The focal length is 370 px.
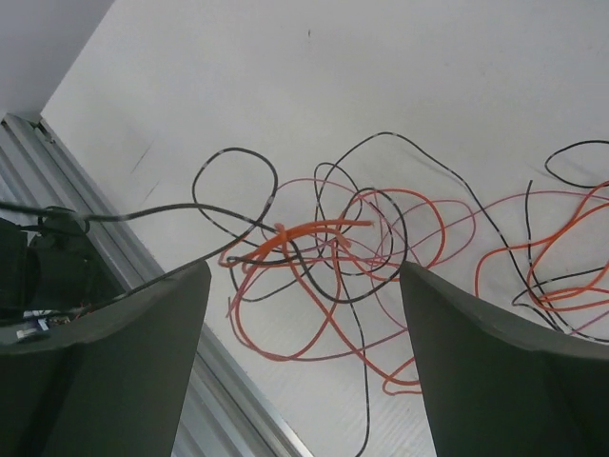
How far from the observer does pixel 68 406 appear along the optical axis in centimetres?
6.5

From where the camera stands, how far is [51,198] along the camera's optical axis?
455mm

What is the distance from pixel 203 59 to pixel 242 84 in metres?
0.07

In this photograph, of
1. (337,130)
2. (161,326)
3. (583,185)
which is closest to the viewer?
(161,326)

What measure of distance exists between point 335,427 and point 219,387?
110mm

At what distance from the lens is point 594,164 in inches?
9.66

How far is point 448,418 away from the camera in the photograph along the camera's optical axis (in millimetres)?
102

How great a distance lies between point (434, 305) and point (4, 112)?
659mm

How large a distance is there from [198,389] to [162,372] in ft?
0.84

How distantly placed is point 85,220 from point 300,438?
33.4cm

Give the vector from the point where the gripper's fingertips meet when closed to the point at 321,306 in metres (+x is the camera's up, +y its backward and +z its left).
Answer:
(-0.041, -0.152, -0.014)

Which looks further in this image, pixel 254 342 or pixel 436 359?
pixel 254 342

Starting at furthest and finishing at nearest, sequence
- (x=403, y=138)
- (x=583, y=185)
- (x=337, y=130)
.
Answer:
(x=337, y=130) → (x=403, y=138) → (x=583, y=185)

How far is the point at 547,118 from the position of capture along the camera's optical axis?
10.27 inches

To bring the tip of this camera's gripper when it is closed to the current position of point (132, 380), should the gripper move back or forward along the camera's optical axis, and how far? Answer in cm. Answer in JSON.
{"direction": "back", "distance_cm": 6.1}

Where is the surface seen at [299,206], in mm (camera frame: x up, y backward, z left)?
(24, -324, 6)

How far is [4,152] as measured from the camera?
51.7 cm

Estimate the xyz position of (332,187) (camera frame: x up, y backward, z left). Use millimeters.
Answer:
(39, -316, -23)

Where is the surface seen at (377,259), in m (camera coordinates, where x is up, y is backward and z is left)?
(-0.020, -0.290, -0.056)

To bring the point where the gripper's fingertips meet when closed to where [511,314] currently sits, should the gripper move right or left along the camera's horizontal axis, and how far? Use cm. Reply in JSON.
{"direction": "right", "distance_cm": 5.4}

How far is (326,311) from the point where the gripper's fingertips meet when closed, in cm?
15.7

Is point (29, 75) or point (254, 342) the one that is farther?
point (29, 75)

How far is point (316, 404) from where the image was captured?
0.951 ft

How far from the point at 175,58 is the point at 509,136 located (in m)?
0.36

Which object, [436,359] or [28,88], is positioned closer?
[436,359]

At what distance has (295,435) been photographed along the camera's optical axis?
293 mm

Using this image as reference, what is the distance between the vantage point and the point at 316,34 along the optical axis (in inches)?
13.76
